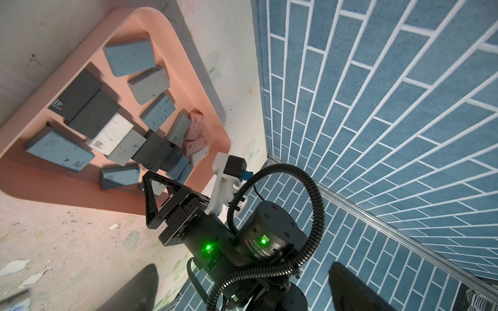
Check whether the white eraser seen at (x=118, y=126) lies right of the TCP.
No
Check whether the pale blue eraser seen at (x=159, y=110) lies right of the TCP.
No
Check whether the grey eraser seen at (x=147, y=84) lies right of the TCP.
No
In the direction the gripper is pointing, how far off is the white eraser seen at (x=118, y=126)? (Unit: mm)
The forward offset of the white eraser seen at (x=118, y=126) from the gripper's fingertips along the tool axis is 134 mm.
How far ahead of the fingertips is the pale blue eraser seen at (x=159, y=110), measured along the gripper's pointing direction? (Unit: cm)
Depth-wise, along the approach, the pale blue eraser seen at (x=159, y=110) lies in front of the fingers by 17.6 cm.
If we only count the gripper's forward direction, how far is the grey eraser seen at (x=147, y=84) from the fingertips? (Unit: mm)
The fingertips would draw level with the grey eraser seen at (x=147, y=84) after a forward move of 159 mm.
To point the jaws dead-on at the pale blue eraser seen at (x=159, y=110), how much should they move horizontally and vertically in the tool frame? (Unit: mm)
The in-plane displacement from the gripper axis to the pale blue eraser seen at (x=159, y=110) amounts to 111 mm left and 46 mm up.
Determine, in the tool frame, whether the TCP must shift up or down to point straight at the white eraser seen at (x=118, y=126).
In gripper coordinates, pointing straight at the white eraser seen at (x=118, y=126) requires the gripper to move up.
